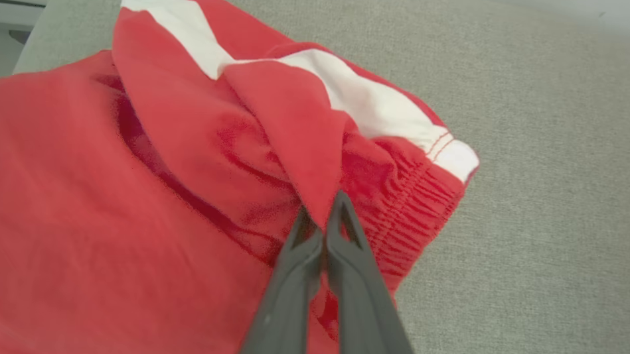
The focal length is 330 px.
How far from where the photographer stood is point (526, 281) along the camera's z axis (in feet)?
0.665

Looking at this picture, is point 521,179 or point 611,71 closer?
point 521,179

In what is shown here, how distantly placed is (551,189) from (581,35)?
0.173 metres

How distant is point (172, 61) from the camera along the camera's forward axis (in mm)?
168

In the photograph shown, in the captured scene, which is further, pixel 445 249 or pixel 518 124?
pixel 518 124

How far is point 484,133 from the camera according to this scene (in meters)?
0.228

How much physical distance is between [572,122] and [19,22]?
2.643 feet

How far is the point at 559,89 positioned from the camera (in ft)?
0.827

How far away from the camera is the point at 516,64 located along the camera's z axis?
0.836 feet

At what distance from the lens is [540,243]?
21.0 centimetres

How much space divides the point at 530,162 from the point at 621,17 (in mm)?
384

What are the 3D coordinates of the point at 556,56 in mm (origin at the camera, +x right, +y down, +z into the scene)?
(207, -103, 267)

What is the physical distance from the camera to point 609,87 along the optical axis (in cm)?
26.2

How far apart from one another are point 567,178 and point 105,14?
36.4 cm

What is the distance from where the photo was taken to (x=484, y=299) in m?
0.198

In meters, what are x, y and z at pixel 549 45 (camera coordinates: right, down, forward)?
(0.203, -0.115, 0.270)

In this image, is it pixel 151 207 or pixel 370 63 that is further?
pixel 370 63
